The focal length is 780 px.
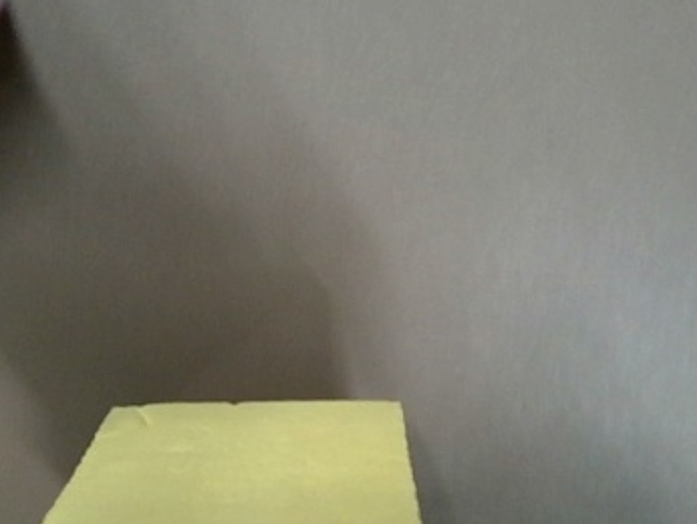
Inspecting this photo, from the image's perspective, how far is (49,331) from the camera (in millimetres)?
198

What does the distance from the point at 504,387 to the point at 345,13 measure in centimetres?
10.0

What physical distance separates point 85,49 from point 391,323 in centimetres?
10.0

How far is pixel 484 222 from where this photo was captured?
0.192m

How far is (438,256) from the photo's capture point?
19.4cm

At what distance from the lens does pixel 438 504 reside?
0.208m

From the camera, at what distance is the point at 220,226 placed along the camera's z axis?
0.192m

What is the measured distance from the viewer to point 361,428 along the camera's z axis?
6.16 inches

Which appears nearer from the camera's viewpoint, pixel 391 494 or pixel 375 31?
pixel 391 494

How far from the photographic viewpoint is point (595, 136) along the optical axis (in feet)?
0.617

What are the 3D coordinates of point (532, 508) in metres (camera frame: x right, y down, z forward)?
(0.049, 0.066, 0.208)

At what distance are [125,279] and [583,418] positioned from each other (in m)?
0.122

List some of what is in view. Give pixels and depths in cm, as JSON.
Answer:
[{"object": "desk", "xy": [615, 164], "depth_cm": 18.9}]

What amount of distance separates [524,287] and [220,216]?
77mm

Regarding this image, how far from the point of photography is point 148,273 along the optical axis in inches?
7.68

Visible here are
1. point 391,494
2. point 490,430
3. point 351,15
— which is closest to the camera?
point 391,494

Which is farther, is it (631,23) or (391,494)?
(631,23)

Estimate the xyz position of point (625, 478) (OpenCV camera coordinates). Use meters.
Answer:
(0.072, 0.057, 0.206)
